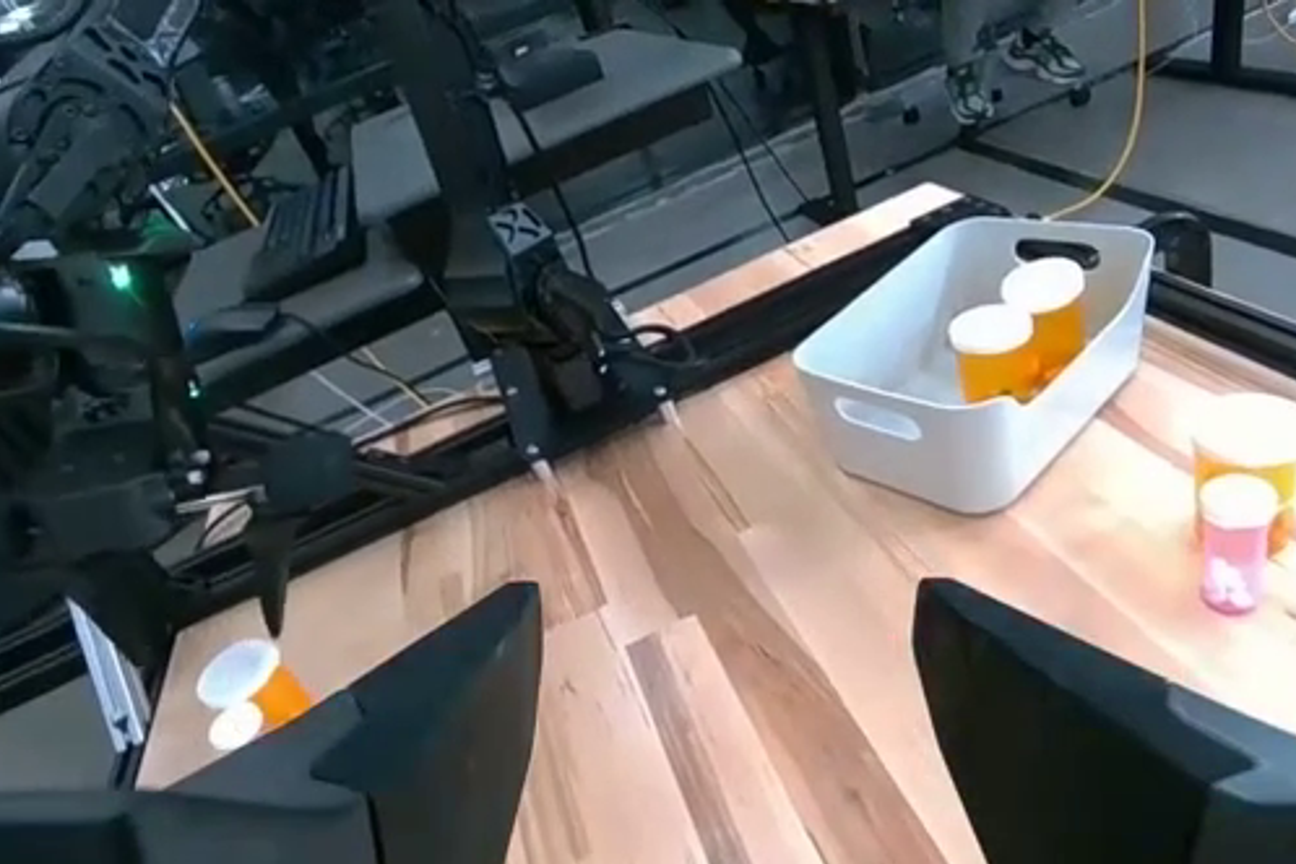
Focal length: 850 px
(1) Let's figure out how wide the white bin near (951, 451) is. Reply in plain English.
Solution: The white bin near (951, 451) measures 222mm across.
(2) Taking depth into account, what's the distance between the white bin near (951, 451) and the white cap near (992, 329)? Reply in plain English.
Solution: The distance from the white bin near (951, 451) to the white cap near (992, 329) is 94mm.
